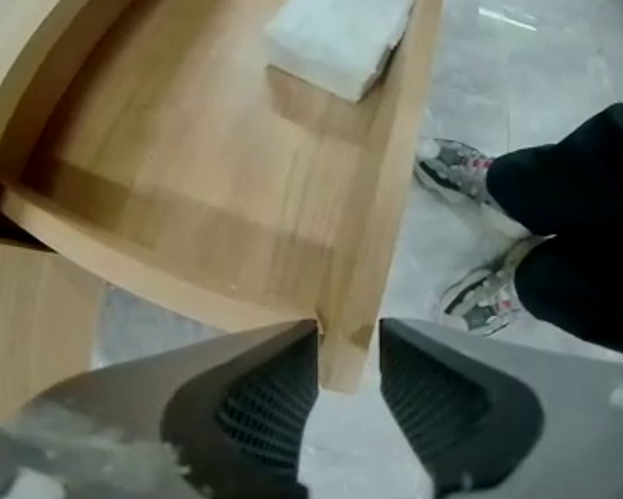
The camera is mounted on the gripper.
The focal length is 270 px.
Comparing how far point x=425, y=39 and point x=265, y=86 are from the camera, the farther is point x=265, y=86.
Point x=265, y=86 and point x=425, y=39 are 0.127 m apart.
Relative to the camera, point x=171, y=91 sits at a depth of 0.187 m.
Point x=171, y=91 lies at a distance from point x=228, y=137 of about 0.071 m.
